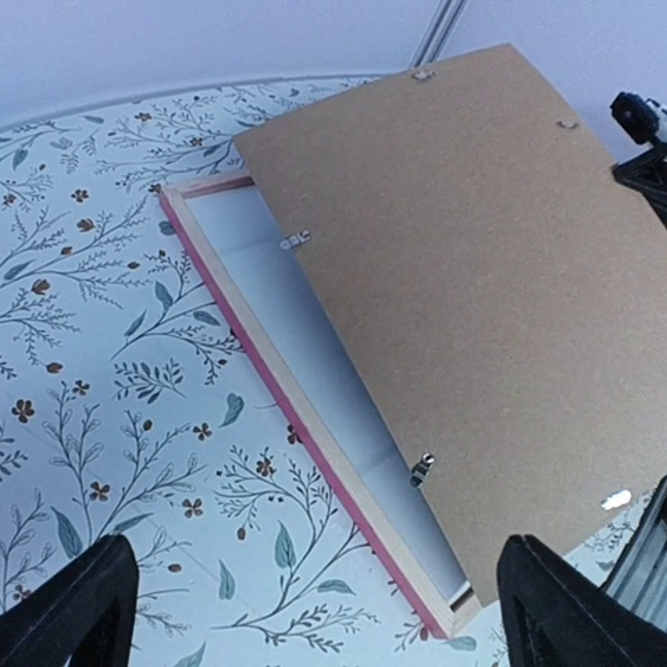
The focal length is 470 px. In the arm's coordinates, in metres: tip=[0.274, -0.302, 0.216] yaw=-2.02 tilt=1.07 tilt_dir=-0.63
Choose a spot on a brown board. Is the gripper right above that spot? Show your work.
Brown board: pixel (502, 291)
Going straight down, the gripper lands at: (211, 590)
Offset right in the image ≈ 0.166 m
Offset up in the image ≈ 0.188 m
Image right, in the arm's axes = (cos(yaw), sin(yaw)) = (cos(-2.02), sin(-2.02)) = (-0.434, -0.901)
Image up, in the arm's axes = (-sin(yaw), cos(yaw)) = (0.901, -0.434)
Move = offset right * image right + offset up * image up = 0.166 * (-0.434, -0.901) + 0.188 * (0.901, -0.434) = (0.097, -0.231) m
New position = tip + move = (0.274, -0.302) + (0.097, -0.231) = (0.371, -0.533) m
Distance to move = sqrt(0.097^2 + (-0.231)^2) = 0.251 m
Lined up (within 0.02 m)? 0.251 >= 0.02, so no
